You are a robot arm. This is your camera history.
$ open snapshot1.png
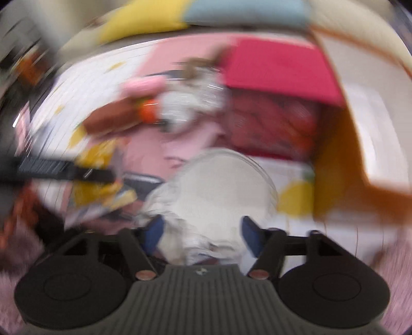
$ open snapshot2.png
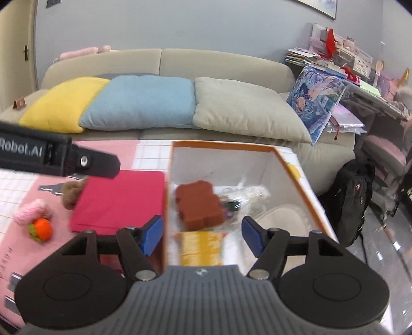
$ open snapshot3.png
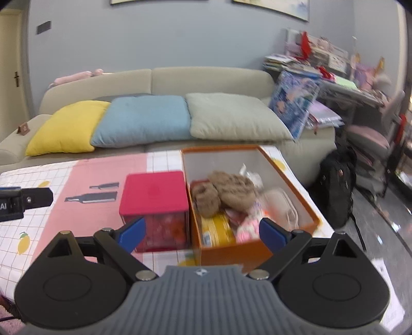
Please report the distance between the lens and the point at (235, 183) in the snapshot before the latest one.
Close to 455 mm.
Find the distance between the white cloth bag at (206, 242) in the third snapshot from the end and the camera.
It's roughly 193 mm from the lens.
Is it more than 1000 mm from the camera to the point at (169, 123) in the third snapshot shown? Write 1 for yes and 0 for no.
0
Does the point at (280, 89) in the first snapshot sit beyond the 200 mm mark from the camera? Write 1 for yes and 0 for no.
0
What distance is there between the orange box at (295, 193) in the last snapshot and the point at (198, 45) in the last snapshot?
About 1480 mm.
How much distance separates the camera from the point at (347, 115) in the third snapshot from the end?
The point at (347, 115) in the third snapshot from the end sits about 130 mm away.
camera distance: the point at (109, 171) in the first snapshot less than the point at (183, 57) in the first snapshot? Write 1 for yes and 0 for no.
1
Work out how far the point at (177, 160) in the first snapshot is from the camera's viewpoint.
Depth: 281 mm.
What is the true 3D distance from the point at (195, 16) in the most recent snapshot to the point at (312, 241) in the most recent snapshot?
roughly 1732 mm
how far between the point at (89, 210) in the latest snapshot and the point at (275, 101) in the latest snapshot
Roughly 1051 mm in a straight line.
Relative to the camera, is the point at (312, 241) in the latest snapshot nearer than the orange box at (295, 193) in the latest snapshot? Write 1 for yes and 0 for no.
1
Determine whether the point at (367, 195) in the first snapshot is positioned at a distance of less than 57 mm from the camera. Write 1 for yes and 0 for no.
0
